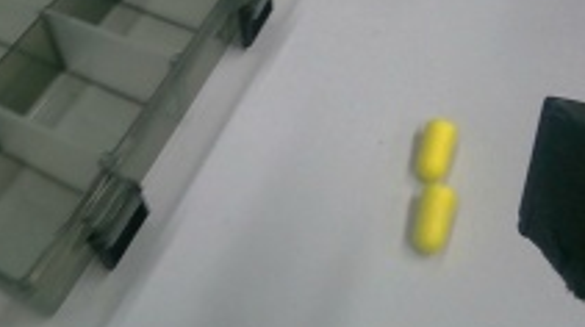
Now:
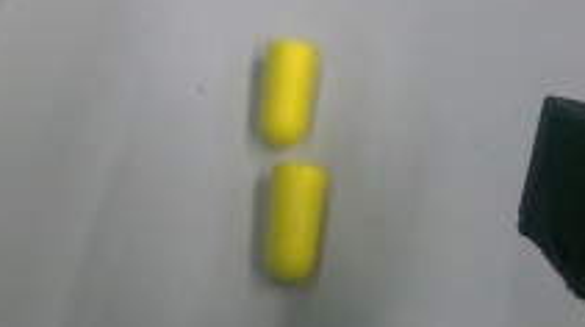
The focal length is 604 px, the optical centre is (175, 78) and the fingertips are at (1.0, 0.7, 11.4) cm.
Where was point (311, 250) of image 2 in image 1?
[443, 237]
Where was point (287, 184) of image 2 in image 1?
[432, 194]
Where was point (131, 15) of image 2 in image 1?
[342, 94]
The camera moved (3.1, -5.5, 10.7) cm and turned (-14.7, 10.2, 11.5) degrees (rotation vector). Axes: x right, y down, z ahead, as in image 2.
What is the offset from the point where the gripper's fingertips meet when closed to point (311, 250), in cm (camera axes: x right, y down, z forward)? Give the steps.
Match in image 1: (443, 237)
Lens distortion: small
With the camera's turn undone = (443, 237) rotated by (14.7, -10.2, -11.5) degrees = (327, 33)
Parallax in y = 33 - 250 = -217 px
Pixels from centre = 33 - 78 = -45 px
Depth = (focal length * move down - pixels from centre * move ahead) / parallax = (604 * (-5.5) - (-45) * 10.7) / (-217) = (-3322 - (-481.5)) / (-217) = -2840.5 / (-217) = 13.1 cm
Right of the camera = (x - centre x) * depth / focal length = (311 - 175) * 13.1 / 604 = 2.9 cm
Down from the camera = (y - centre y) * depth / focal length = (250 - 78) * 13.1 / 604 = 3.7 cm
From the fingertips = (right, down, depth) - fingertips = (2.9, 3.7, 13.1) - (1.0, 0.7, 11.4) = (1.9, 3.0, 1.7) cm
Is that point where the fingertips would close? no
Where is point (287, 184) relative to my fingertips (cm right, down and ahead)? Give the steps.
Match in image 1: (432, 194)
Lens distortion: small
With the camera's turn undone = (432, 194) rotated by (14.7, -10.2, -11.5) degrees = (313, -4)
Parallax in y = -4 - 184 = -188 px
Pixels from centre = -4 - 78 = -82 px
Depth = (focal length * move down - pixels from centre * move ahead) / parallax = (604 * (-5.5) - (-82) * 10.7) / (-188) = (-3322 - (-877.4)) / (-188) = -2444.6 / (-188) = 13.0 cm
Right of the camera = (x - centre x) * depth / focal length = (287 - 175) * 13.0 / 604 = 2.4 cm
Down from the camera = (y - centre y) * depth / focal length = (184 - 78) * 13.0 / 604 = 2.3 cm
From the fingertips = (right, down, depth) - fingertips = (2.4, 2.3, 13.0) - (1.0, 0.7, 11.4) = (1.4, 1.6, 1.6) cm
Is that point where the fingertips would close? no
